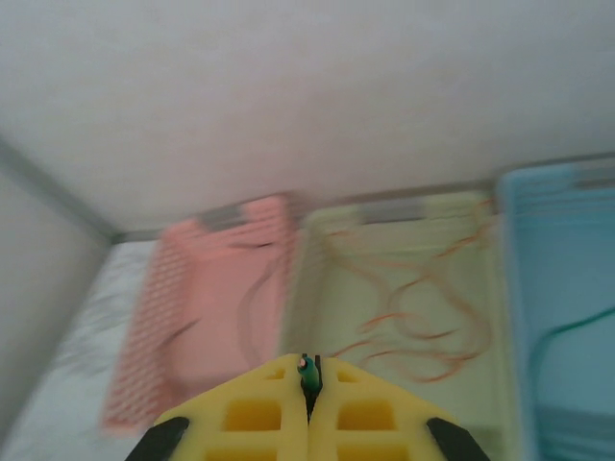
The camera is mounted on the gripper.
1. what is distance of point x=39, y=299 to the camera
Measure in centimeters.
Measured from the camera, point x=39, y=299 is 68.2cm away.
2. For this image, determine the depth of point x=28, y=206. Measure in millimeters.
From the lens, point x=28, y=206 is about 674mm away.
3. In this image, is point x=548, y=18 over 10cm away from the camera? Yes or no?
yes
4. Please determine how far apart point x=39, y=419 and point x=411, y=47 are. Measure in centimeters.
Measured in 3D, the distance from point x=39, y=419 to point x=411, y=47 is 71.1cm.
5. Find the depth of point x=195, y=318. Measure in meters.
In this image, the depth of point x=195, y=318 is roughly 0.560m.
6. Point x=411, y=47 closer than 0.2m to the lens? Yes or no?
no
